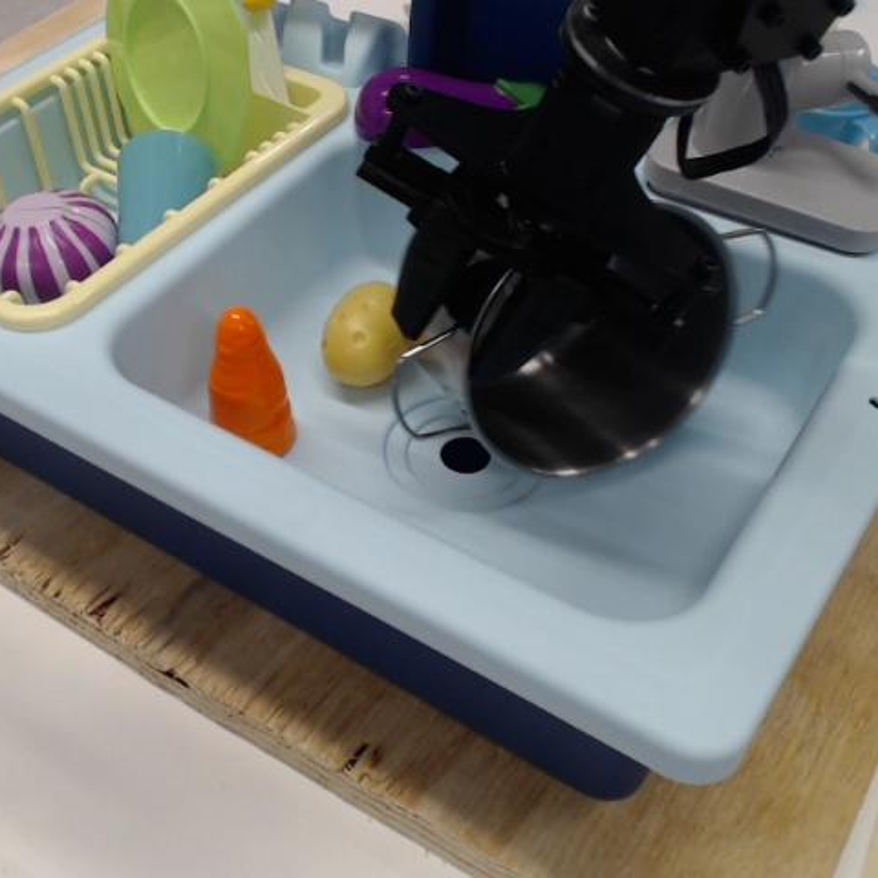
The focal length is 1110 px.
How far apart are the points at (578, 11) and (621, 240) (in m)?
0.060
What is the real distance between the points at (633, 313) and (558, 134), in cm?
6.2
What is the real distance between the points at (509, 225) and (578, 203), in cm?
2.6
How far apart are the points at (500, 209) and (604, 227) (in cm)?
3.3
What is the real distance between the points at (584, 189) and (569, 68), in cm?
3.3
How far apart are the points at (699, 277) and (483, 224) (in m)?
0.060
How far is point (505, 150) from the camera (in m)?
0.298
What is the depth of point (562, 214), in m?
0.290
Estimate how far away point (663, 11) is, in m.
0.243
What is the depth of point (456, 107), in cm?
30.3
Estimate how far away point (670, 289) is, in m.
0.313
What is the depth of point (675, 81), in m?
0.255
